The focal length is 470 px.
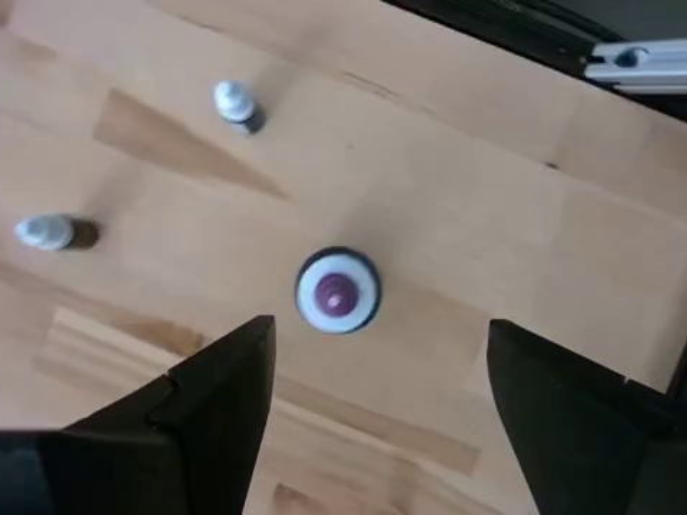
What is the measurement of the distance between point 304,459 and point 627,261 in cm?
21.7

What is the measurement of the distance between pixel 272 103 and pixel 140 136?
79mm

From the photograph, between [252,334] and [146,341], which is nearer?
[252,334]

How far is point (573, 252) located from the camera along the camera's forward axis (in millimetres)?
262

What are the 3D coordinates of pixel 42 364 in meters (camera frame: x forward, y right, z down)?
(0.268, -0.175, 0.062)

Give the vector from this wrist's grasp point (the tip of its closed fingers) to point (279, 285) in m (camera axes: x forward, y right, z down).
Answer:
(0.157, -0.048, -0.004)

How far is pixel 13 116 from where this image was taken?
0.274 meters

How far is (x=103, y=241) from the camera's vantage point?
0.269 metres

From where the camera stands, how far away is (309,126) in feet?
0.882

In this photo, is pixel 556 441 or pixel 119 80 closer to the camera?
pixel 556 441

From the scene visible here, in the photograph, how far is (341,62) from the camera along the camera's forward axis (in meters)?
0.270

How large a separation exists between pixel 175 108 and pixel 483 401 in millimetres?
245

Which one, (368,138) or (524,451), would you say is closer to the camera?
(524,451)

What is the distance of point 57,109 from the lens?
273 mm

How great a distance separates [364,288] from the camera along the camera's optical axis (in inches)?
6.49

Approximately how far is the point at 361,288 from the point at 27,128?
9.35 inches

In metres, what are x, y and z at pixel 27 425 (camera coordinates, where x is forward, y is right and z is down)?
(0.267, -0.183, 0.097)

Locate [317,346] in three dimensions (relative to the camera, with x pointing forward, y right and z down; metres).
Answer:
(0.264, -0.015, 0.051)

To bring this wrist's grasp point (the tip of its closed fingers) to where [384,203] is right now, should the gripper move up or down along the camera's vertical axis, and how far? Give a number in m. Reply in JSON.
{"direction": "up", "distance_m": 0.051}

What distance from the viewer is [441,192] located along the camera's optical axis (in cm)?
26.5

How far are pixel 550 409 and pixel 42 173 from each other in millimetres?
297

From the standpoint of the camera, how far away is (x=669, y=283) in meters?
0.260

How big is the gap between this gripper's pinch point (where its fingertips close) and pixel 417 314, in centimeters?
15.8

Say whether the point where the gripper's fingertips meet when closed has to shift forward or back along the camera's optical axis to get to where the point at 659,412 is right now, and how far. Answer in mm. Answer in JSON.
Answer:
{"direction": "back", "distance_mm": 47}

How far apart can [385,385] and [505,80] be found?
0.189 m
